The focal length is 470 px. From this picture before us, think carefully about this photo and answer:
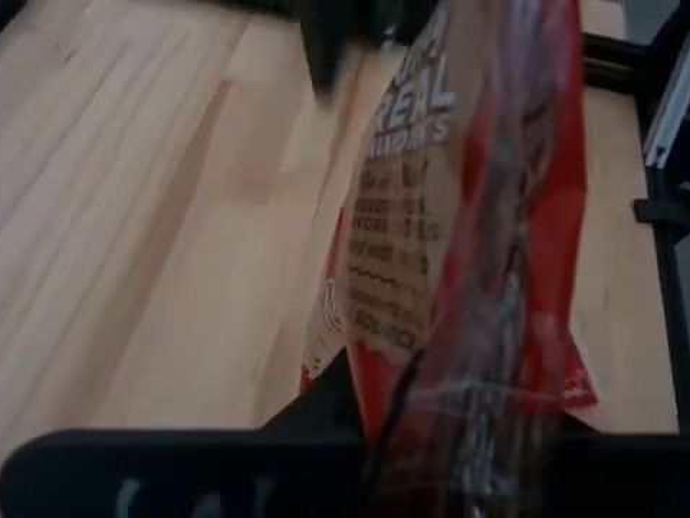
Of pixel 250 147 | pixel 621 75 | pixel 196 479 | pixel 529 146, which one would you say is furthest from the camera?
pixel 621 75

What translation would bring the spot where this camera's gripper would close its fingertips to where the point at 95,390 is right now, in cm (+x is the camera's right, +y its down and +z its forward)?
(-20.0, 7.8, 24.1)

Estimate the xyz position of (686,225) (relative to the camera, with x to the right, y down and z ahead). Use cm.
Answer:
(34.8, -3.5, 45.9)

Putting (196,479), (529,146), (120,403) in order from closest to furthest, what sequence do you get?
(196,479) < (529,146) < (120,403)

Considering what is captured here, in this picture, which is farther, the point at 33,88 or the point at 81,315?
the point at 33,88

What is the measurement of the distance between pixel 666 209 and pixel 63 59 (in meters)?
0.664

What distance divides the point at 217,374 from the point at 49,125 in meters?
0.316

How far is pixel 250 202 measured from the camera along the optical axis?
1.465 feet

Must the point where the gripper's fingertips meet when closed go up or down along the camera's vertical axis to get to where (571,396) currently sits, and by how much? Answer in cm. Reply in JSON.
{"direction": "down", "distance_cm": 9.0}

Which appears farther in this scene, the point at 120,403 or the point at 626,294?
the point at 626,294

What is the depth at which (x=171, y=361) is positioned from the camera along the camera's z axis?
36.4 centimetres

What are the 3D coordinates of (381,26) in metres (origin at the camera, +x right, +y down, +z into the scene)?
(0.045, -0.283, 0.567)

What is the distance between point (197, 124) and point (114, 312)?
0.711ft

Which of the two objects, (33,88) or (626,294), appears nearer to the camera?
(626,294)

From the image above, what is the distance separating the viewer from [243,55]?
0.549 metres

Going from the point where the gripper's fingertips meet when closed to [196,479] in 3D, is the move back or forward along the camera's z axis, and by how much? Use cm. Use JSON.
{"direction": "back", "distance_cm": 7.4}

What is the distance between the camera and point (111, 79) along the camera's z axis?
0.514 meters

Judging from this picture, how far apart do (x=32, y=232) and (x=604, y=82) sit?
0.643 m

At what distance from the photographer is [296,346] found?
37.8cm

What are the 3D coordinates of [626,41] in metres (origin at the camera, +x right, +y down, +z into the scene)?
(0.357, -0.277, 0.576)

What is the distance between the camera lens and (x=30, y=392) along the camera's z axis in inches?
13.63

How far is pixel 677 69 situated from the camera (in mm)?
490

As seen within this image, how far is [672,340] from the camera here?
40.7 centimetres

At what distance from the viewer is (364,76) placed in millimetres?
546

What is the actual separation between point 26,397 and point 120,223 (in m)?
0.157

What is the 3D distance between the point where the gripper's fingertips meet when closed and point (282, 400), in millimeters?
270

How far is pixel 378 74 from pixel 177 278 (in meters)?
0.332
